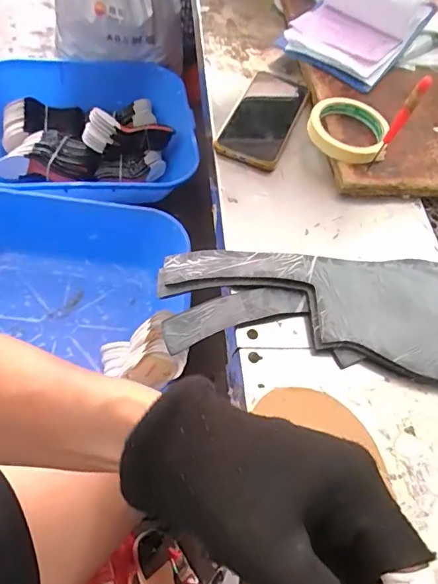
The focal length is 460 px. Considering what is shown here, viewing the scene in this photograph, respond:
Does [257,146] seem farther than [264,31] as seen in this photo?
No

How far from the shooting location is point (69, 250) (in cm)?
120.8

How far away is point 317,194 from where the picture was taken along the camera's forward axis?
20.90 inches

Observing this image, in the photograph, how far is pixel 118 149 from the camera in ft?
4.447

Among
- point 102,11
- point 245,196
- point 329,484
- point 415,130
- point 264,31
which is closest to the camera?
point 329,484

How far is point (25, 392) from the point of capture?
0.743ft

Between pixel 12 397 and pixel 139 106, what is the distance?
4.516 ft

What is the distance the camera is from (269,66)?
649 millimetres

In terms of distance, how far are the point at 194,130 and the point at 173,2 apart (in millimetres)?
358

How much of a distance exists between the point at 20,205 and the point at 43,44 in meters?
0.893

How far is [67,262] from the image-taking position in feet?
3.961

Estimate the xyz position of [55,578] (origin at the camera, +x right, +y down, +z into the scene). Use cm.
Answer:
(-15.1, 26.5, 43.0)

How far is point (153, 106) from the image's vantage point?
1.450m

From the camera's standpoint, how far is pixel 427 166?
539mm

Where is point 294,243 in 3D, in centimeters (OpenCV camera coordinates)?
(7.7, -5.0, 47.7)

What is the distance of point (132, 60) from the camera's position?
1427 mm

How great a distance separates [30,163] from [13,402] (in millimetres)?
1228

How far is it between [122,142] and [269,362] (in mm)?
1112

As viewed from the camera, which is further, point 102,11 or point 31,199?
point 102,11

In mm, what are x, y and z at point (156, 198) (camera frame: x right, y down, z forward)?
(-173, -257, 1282)

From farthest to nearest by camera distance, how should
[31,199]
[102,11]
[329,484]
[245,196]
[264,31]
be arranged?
[102,11]
[31,199]
[264,31]
[245,196]
[329,484]

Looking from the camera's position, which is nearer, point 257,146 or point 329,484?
point 329,484

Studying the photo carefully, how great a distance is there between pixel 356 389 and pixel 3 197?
1024 mm
